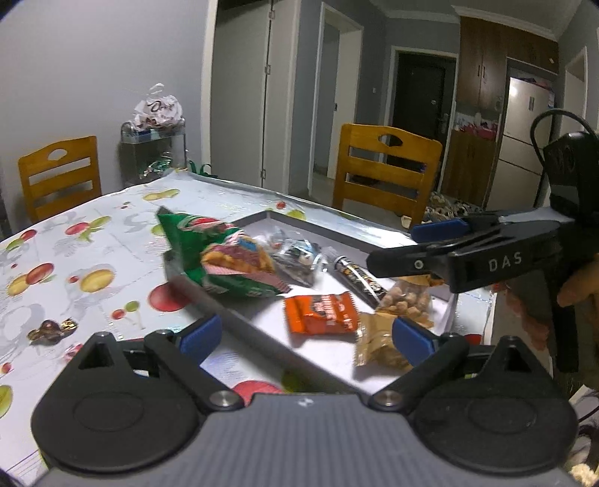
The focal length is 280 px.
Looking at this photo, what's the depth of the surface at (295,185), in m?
The camera is 2.691 m from the surface at (295,185).

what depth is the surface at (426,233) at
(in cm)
I'd say 23.3 cm.

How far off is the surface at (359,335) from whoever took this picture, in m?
About 0.235 m.

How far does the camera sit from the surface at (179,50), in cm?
120.8 cm.

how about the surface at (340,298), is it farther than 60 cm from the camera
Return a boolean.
False

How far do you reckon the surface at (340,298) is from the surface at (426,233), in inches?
My estimate is 4.2 in.

